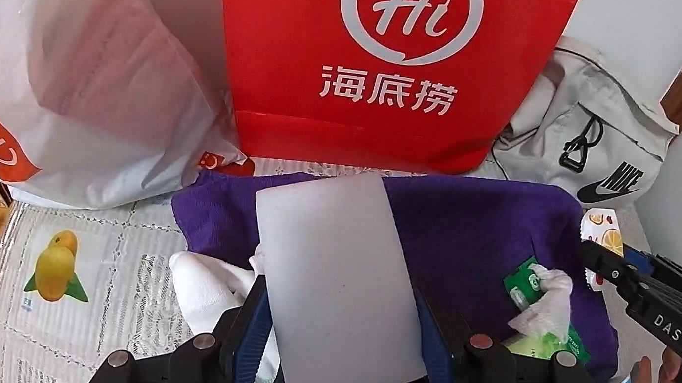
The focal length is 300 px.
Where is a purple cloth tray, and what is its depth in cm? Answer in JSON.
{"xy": [467, 231], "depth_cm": 25.2}
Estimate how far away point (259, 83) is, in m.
0.196
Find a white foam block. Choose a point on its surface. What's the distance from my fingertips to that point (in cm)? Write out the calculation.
Where the fingertips would meet: pixel (340, 284), depth ≈ 13.1 cm
White foam block: pixel (341, 298), depth ≈ 9.9 cm
Ahead = object depth - fingertip depth = 9.9 - 13.1 = -3.2 cm
Right of the fingertips ≈ 0.0 cm
Down from the fingertips ≈ -0.4 cm
Distance = √(ahead² + right² + down²) = √((-3.2)² + 0.0² + (-0.4)²) = 3.2 cm
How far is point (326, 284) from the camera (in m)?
0.100
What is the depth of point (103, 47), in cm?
10.9
